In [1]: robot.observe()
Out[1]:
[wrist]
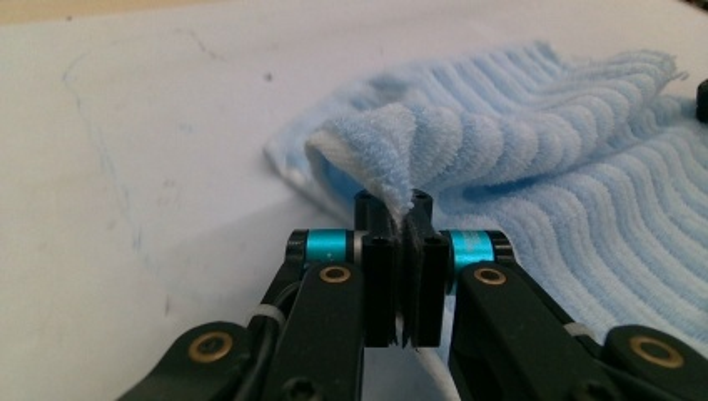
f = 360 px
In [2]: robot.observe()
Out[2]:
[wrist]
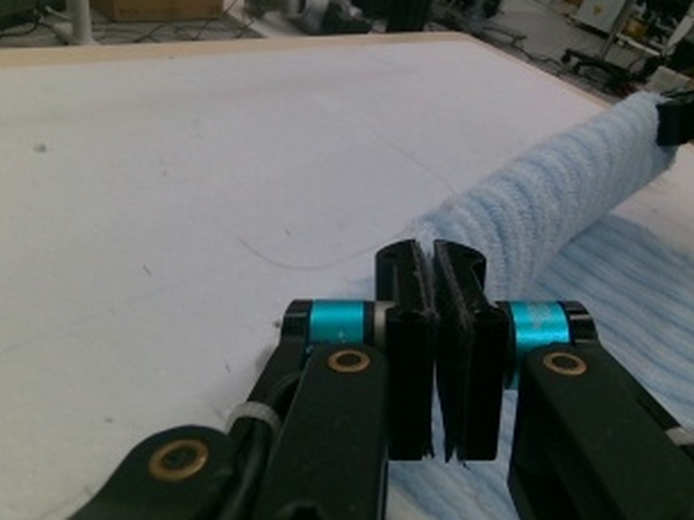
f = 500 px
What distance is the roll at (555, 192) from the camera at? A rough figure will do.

8 inches

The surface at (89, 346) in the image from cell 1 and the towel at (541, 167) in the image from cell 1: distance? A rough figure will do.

7 inches

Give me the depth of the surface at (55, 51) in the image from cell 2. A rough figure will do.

13 inches

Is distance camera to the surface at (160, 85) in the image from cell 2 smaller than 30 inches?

Yes

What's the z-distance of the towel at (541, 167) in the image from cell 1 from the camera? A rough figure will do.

7 inches

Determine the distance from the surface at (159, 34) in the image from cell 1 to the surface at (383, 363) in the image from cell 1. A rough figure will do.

9 inches

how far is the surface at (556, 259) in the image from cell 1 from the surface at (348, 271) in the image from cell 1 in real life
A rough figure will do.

5 inches

